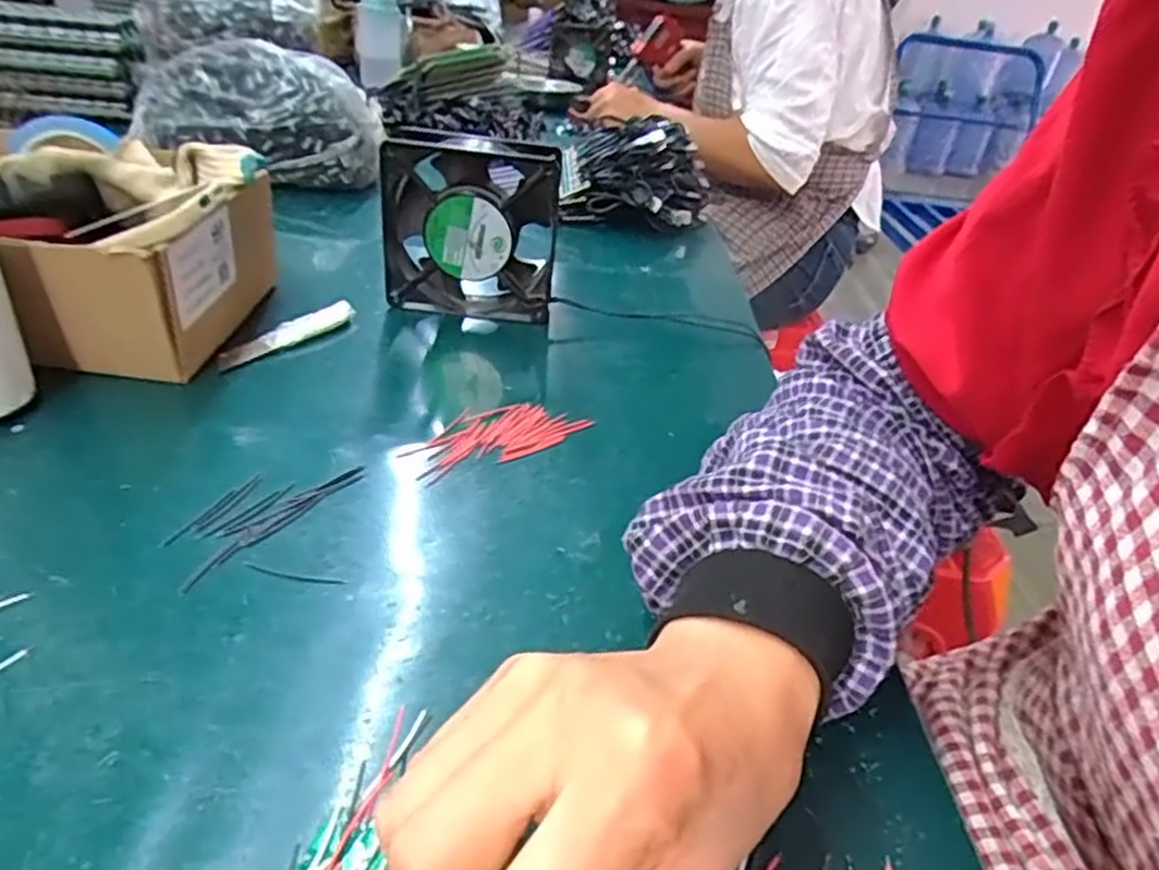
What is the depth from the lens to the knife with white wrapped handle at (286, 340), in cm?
49.9
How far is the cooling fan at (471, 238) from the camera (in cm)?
53.6
